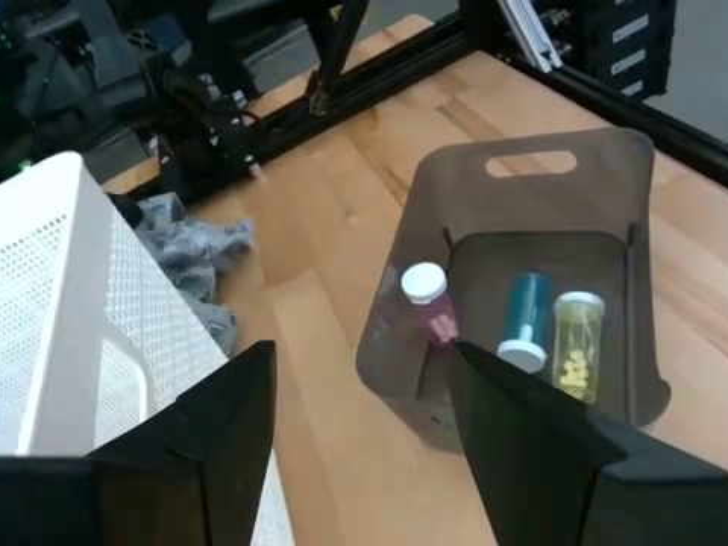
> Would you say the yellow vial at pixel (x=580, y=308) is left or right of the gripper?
Looks like right.
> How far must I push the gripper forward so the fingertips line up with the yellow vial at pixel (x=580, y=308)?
The yellow vial at pixel (x=580, y=308): 0.16 metres.
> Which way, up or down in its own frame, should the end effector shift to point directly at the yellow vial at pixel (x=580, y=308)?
Shift down.
